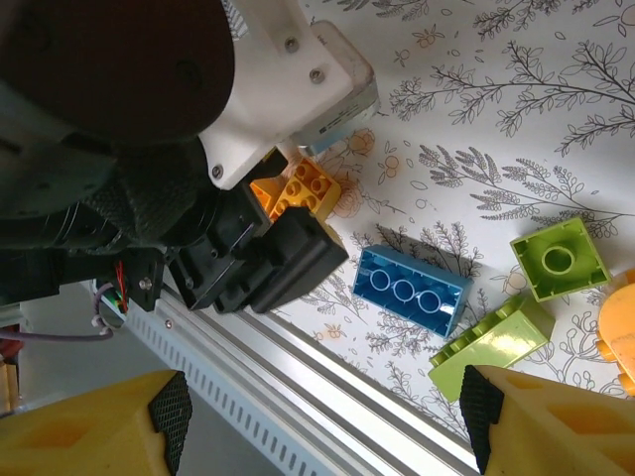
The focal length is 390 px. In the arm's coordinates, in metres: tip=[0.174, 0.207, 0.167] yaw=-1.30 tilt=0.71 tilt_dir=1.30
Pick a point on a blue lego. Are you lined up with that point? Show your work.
Blue lego: pixel (422, 293)
Going straight down, the gripper lands at: (485, 277)
Offset right in the picture ≈ -0.029 m
Offset up in the picture ≈ -0.008 m
Picture right, in the arm's axes = (cos(yaw), sin(yaw)) = (cos(-1.30), sin(-1.30)) = (0.267, -0.964)
Picture up, in the arm's axes = (-sin(yaw), cos(yaw)) = (0.964, 0.267)
Move = offset right · picture right + offset up · picture up = -0.029 · (0.267, -0.964) + (-0.008) · (0.964, 0.267) = (-0.015, 0.026) m
Target = tip + move = (0.174, 0.207) + (-0.015, 0.026) = (0.159, 0.233) m
Length of the move = √((-0.015)² + 0.026²) = 0.030 m
Lined up (within 0.02 m)? 0.030 ≥ 0.02, so no
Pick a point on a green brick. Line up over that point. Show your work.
Green brick: pixel (517, 329)
Going straight down, the gripper lands at: (485, 277)
Offset right in the picture ≈ 0.022 m
Offset up in the picture ≈ -0.018 m
Picture right, in the arm's axes = (cos(yaw), sin(yaw)) = (cos(-1.30), sin(-1.30)) = (0.267, -0.964)
Picture up, in the arm's axes = (-sin(yaw), cos(yaw)) = (0.964, 0.267)
Move = offset right · picture right + offset up · picture up = 0.022 · (0.267, -0.964) + (-0.018) · (0.964, 0.267) = (-0.011, -0.026) m
Target = tip + move = (0.174, 0.207) + (-0.011, -0.026) = (0.163, 0.181) m
Length of the move = √((-0.011)² + (-0.026)²) = 0.028 m
Lined up before the move (within 0.02 m)? 0.028 ≥ 0.02, so no
